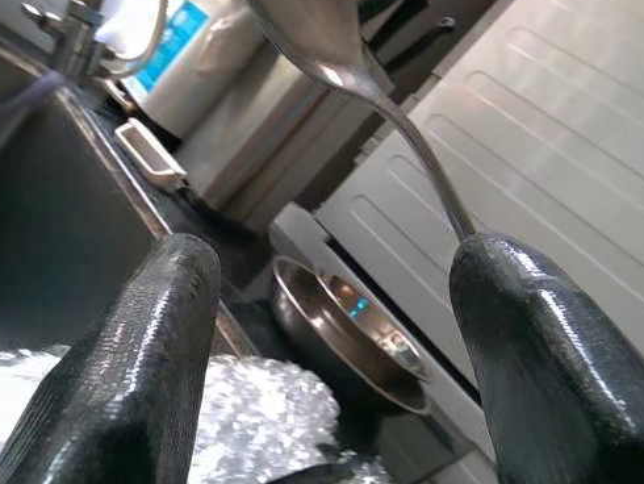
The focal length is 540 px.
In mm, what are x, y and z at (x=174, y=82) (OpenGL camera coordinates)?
(-153, 165, -526)

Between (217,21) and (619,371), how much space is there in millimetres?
523

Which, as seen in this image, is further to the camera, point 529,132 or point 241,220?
point 529,132

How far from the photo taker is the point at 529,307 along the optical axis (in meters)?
0.07

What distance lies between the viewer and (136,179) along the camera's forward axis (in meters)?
0.45

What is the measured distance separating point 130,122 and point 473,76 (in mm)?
476

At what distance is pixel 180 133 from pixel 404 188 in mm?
341

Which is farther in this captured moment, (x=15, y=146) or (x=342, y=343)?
(x=15, y=146)

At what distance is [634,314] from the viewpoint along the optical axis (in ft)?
1.92

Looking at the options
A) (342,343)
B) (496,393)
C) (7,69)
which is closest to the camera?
(496,393)

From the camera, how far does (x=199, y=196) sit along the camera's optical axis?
50.7 centimetres

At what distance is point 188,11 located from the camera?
547 mm

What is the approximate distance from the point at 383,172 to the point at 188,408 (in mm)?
715

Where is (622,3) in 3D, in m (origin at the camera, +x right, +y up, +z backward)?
(0.379, 0.302, -0.662)

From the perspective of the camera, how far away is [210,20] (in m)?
0.52

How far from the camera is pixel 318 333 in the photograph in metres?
0.38

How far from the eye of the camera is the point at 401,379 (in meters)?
0.44

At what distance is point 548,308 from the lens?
7.2 cm

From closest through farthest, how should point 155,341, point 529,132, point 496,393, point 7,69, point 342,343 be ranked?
point 155,341, point 496,393, point 342,343, point 7,69, point 529,132

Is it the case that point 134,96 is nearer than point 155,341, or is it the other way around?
point 155,341

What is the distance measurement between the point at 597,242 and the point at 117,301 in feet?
2.13

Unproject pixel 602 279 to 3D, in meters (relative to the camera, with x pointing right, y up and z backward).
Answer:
(0.322, -0.043, -0.608)
